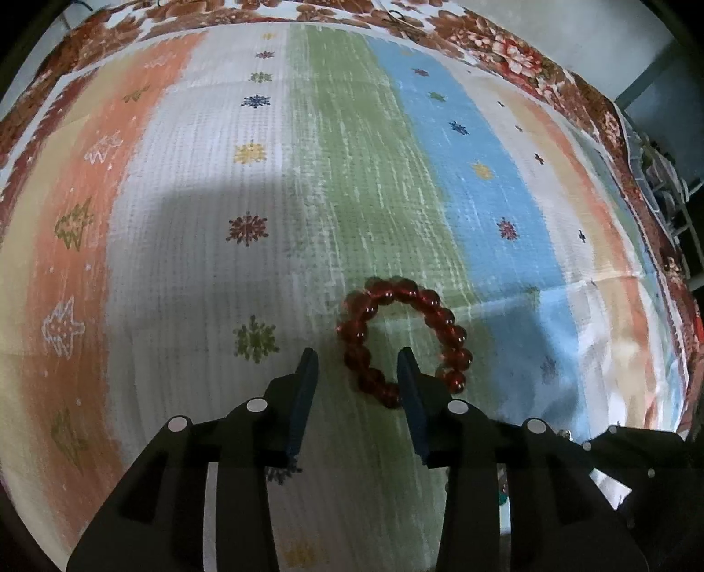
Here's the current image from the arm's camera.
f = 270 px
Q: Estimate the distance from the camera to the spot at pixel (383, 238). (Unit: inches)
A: 6.1
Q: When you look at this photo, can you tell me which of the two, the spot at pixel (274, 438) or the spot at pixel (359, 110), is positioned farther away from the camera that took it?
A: spot at pixel (359, 110)
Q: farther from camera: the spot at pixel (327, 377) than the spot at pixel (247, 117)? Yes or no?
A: no
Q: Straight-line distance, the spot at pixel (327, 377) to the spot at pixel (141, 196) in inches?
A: 6.1
